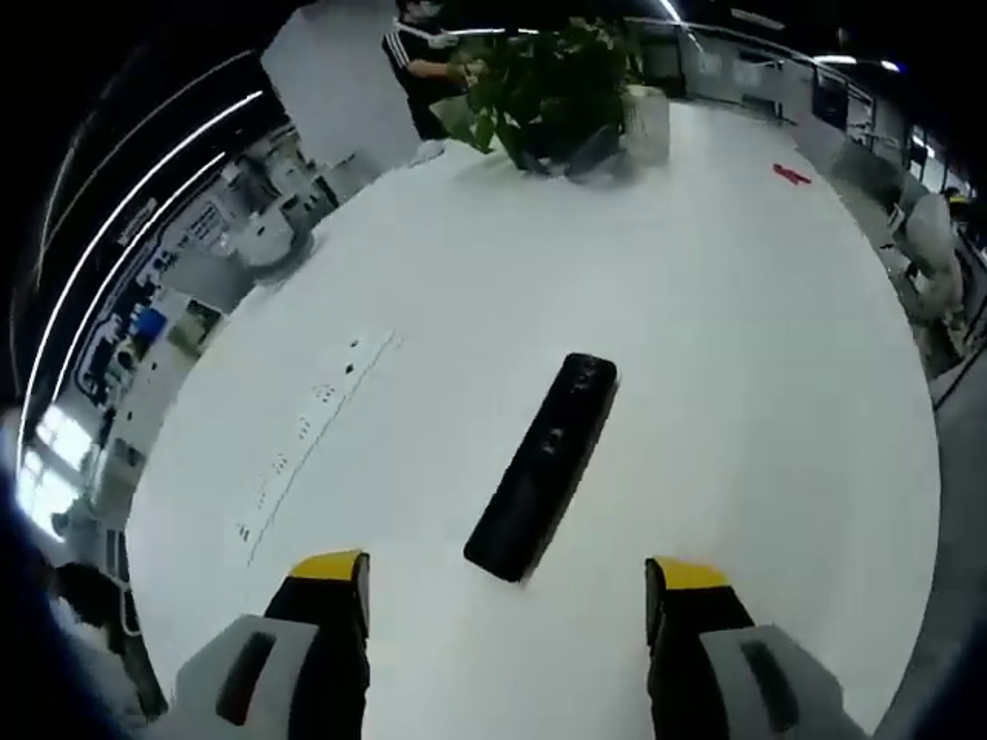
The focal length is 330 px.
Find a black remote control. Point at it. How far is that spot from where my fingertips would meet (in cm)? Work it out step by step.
Where the fingertips would meet: at (502, 516), depth ~ 12.4 cm
Black remote control: at (515, 528), depth ~ 17.5 cm
Ahead = object depth - fingertip depth = 17.5 - 12.4 = 5.1 cm
Right of the fingertips ~ 0.6 cm
Down from the fingertips ~ 2.8 cm
Distance = sqrt(ahead**2 + right**2 + down**2) = sqrt(5.1**2 + 0.6**2 + 2.8**2) = 5.8 cm
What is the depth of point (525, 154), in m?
0.403
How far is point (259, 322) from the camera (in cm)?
43.7
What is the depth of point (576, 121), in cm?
35.4
